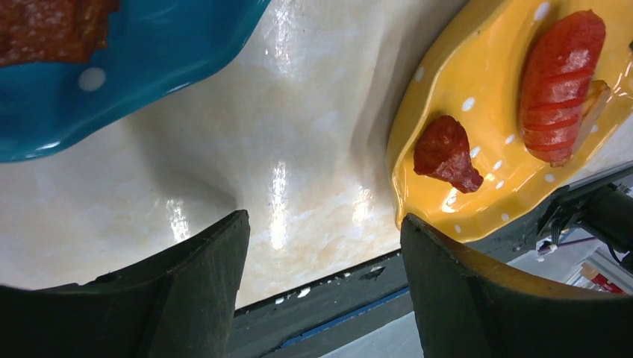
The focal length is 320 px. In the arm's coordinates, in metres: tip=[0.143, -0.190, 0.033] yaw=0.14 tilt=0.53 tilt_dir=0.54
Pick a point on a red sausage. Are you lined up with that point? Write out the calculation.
Red sausage: at (563, 56)
Going straight down, the gripper lands at: (299, 190)
Error right in the picture ≈ 0.126 m
Error up in the picture ≈ 0.060 m
Picture right, in the arm's axes = (cos(yaw), sin(yaw)) = (cos(0.14), sin(0.14)) = (0.990, 0.140)
Picture up, in the arm's axes = (-sin(yaw), cos(yaw)) = (-0.140, 0.990)
Move = error right · picture right + error up · picture up = 0.126 · (0.990, 0.140) + 0.060 · (-0.140, 0.990) = (0.116, 0.077) m
Target = tip + move = (0.143, -0.190) + (0.116, 0.077) = (0.259, -0.113) m
Length of the move = √(0.116² + 0.077²) = 0.139 m
Lined up (within 0.02 m)? 0.139 ≥ 0.02, so no
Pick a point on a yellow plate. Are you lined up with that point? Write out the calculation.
Yellow plate: at (466, 78)
Going straight down, the gripper lands at: (299, 190)
Error right in the picture ≈ 0.089 m
Error up in the picture ≈ 0.048 m
Picture right, in the arm's axes = (cos(yaw), sin(yaw)) = (cos(0.14), sin(0.14)) = (0.990, 0.140)
Picture up, in the arm's axes = (-sin(yaw), cos(yaw)) = (-0.140, 0.990)
Move = error right · picture right + error up · picture up = 0.089 · (0.990, 0.140) + 0.048 · (-0.140, 0.990) = (0.081, 0.060) m
Target = tip + move = (0.143, -0.190) + (0.081, 0.060) = (0.224, -0.130) m
Length of the move = √(0.081² + 0.060²) = 0.101 m
Lined up (within 0.02 m)? 0.101 ≥ 0.02, so no
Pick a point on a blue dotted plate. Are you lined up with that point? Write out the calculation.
Blue dotted plate: at (177, 39)
Going straight down, the gripper lands at: (299, 190)
Error right in the picture ≈ -0.042 m
Error up in the picture ≈ 0.084 m
Picture right, in the arm's axes = (cos(yaw), sin(yaw)) = (cos(0.14), sin(0.14)) = (0.990, 0.140)
Picture up, in the arm's axes = (-sin(yaw), cos(yaw)) = (-0.140, 0.990)
Move = error right · picture right + error up · picture up = -0.042 · (0.990, 0.140) + 0.084 · (-0.140, 0.990) = (-0.053, 0.077) m
Target = tip + move = (0.143, -0.190) + (-0.053, 0.077) = (0.090, -0.113) m
Length of the move = √((-0.053)² + 0.077²) = 0.093 m
Lined up (within 0.02 m)? 0.093 ≥ 0.02, so no
